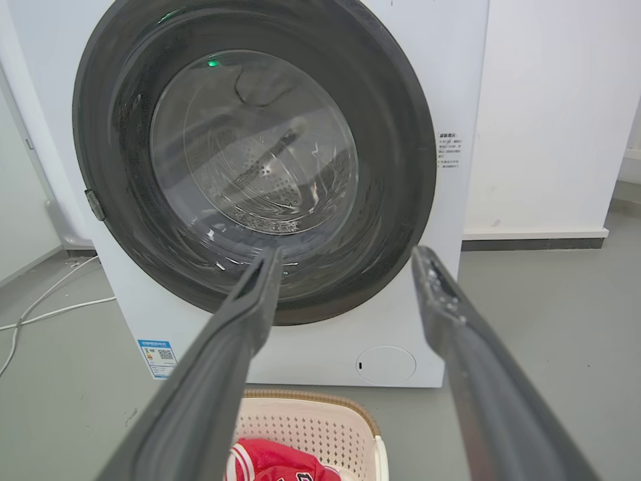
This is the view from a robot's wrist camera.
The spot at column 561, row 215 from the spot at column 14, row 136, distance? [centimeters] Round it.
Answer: I get 188 centimetres.
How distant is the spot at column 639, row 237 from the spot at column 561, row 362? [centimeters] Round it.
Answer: The distance is about 82 centimetres.
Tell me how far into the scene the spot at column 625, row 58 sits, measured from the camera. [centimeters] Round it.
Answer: About 78 centimetres from the camera.
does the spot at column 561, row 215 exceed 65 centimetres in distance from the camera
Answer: Yes
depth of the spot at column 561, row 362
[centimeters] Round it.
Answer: Around 69 centimetres.
